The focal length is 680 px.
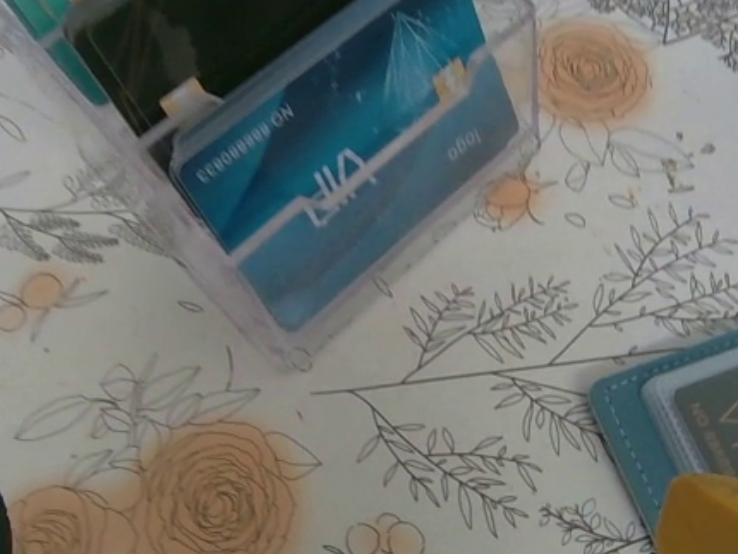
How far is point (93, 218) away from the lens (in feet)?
0.636

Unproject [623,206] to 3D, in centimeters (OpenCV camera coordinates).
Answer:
(7.5, -2.1, 20.5)

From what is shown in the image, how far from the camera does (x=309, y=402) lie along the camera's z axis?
0.179 metres

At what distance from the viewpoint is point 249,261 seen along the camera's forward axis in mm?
152

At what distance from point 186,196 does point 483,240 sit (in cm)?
9.0

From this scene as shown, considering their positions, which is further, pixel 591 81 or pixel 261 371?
pixel 591 81

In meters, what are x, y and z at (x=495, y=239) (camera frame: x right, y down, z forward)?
(0.036, -0.011, 0.199)

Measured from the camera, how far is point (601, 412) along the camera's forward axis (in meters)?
0.179

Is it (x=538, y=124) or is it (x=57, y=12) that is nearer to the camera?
(x=57, y=12)

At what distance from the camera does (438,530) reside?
0.171 meters

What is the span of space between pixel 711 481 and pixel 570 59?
0.544 feet

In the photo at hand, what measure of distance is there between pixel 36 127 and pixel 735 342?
212 millimetres

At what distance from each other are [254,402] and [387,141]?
0.077 m

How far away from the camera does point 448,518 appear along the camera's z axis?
17.2 cm

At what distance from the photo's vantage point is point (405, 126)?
175 millimetres

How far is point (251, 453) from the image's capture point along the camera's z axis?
0.174 metres

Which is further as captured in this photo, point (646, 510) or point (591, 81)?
point (591, 81)

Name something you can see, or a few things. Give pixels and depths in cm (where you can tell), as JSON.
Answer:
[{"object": "blue card", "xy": [342, 141], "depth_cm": 16.4}, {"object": "clear box-shaped card stand", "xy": [273, 338]}]
